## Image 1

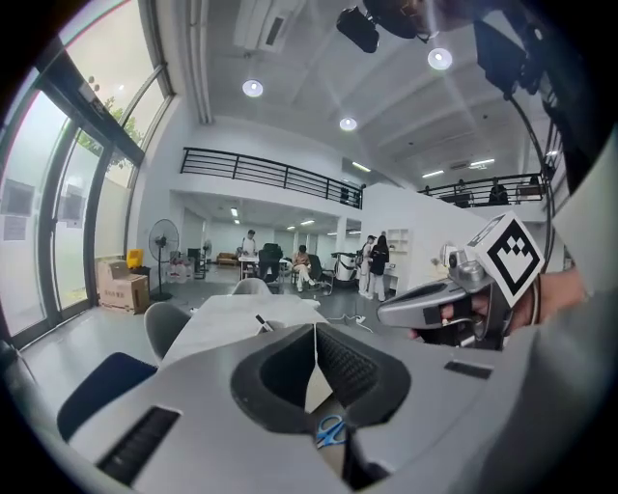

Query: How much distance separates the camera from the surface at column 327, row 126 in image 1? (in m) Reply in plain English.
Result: Depth: 4.31 m.
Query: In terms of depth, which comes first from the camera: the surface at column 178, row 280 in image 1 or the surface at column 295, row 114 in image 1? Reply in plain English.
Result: The surface at column 178, row 280 in image 1 is nearer the lens.
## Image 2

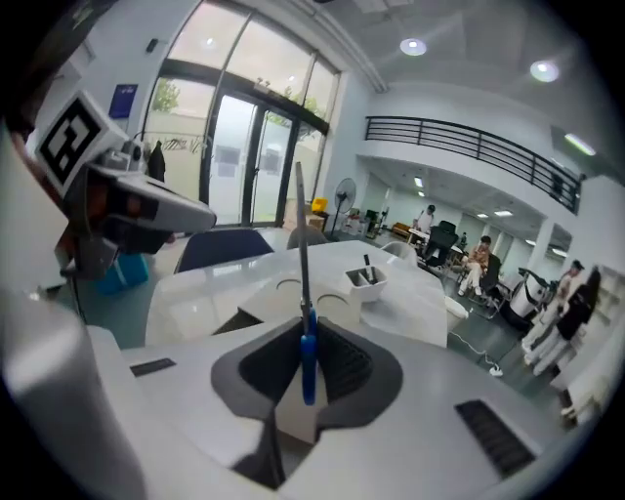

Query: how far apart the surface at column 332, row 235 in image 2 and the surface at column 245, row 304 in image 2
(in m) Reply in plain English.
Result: 3.25 m
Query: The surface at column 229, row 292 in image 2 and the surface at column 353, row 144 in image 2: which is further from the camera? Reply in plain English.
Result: The surface at column 353, row 144 in image 2.
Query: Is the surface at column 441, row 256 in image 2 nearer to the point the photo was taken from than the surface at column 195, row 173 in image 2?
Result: No.
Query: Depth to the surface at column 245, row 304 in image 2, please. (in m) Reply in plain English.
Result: 0.26 m.
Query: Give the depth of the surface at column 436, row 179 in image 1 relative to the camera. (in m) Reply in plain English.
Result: It's about 5.85 m away.
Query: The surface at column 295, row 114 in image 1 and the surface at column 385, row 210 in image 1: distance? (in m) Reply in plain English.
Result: approx 4.36 m
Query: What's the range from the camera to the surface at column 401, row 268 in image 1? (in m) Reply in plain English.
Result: The camera is 3.47 m from the surface at column 401, row 268 in image 1.
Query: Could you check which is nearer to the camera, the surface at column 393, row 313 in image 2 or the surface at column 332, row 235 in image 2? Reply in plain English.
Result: It's the surface at column 393, row 313 in image 2.
